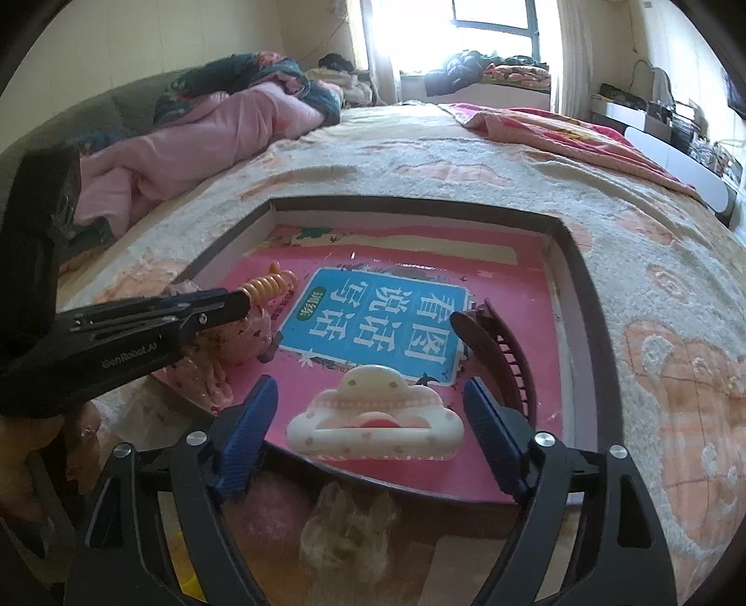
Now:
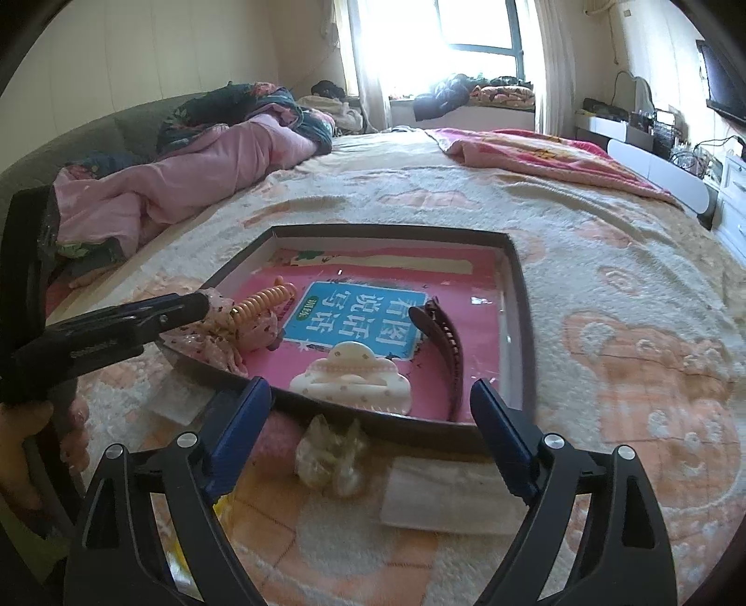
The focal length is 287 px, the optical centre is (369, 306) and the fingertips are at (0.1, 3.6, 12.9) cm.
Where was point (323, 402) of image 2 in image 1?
[334, 469]
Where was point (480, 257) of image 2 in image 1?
[525, 243]
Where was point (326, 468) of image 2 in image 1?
[343, 558]
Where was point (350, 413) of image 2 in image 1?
[376, 487]
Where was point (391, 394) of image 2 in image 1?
[438, 440]
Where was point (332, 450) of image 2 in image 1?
[350, 534]
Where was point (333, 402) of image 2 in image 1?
[350, 463]
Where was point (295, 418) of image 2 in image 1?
[298, 483]
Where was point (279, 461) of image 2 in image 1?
[275, 547]
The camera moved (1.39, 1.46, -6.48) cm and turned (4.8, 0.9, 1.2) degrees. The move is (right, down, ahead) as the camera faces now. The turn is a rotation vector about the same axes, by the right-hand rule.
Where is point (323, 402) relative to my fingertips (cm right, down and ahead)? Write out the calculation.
In image 1: (334, 469)
Lens distortion: too large to triangulate
Estimated depth ≈ 15.0 cm
Right of the camera ≈ -2.5 cm
Down from the camera ≈ 5.2 cm
From the fingertips = (right, down, depth) − fingertips = (-2.5, 5.2, 15.0) − (0.1, 3.6, 12.9) = (-2.6, 1.6, 2.1) cm
Would the fingertips close on that exact spot? no
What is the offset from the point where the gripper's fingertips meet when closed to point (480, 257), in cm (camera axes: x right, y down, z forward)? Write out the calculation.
In image 1: (525, 243)
Lens distortion: too large to triangulate
Estimated depth ≈ 29.7 cm
Right of the camera ≈ 12.2 cm
Down from the camera ≈ -5.5 cm
From the fingertips = (right, down, depth) − fingertips = (12.2, -5.5, 29.7) − (0.1, 3.6, 12.9) = (12.1, -9.1, 16.8) cm
Would the fingertips close on that exact spot? no
